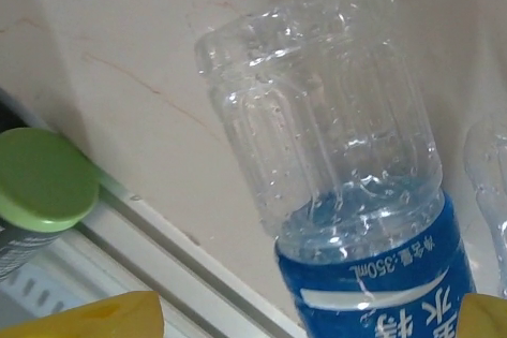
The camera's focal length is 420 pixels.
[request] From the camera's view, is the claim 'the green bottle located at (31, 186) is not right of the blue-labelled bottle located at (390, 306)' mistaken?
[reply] No.
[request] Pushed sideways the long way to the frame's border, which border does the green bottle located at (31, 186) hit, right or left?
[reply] Right.
